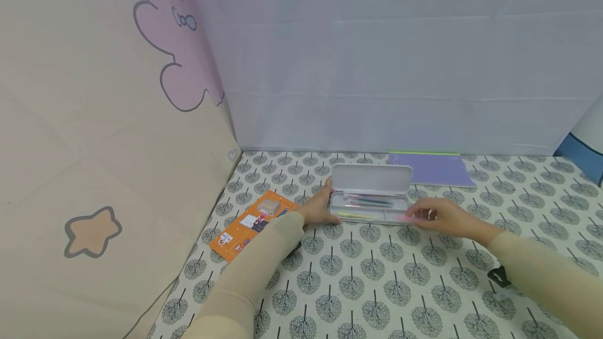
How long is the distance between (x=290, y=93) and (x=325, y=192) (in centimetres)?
34.5

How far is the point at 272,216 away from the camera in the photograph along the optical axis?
1.926 ft

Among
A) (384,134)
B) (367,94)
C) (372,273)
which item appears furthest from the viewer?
(384,134)

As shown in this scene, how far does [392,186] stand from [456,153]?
0.917 feet

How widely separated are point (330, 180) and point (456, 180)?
35.6 centimetres

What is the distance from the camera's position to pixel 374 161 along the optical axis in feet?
2.336

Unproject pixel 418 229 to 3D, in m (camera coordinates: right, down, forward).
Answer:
(0.272, 0.158, 0.529)

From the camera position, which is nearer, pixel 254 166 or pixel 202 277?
pixel 202 277

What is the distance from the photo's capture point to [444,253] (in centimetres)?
48.8

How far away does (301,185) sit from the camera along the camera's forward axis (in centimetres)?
67.3

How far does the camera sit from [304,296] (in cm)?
45.7

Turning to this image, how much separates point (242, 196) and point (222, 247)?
17.2 cm

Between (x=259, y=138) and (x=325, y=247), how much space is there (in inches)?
18.05

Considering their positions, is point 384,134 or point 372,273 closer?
point 372,273

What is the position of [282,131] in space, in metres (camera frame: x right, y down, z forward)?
(-0.068, -0.142, 0.755)

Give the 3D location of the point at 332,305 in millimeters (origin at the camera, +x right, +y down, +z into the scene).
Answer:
(58, 295, 439)

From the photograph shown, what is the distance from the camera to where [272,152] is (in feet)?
2.633

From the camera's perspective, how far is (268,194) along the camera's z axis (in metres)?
0.649

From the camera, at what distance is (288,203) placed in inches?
24.31

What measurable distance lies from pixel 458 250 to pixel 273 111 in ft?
2.059

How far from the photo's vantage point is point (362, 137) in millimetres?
729

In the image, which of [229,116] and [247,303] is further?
[229,116]

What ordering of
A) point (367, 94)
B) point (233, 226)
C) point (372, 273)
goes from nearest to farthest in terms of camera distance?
1. point (372, 273)
2. point (233, 226)
3. point (367, 94)
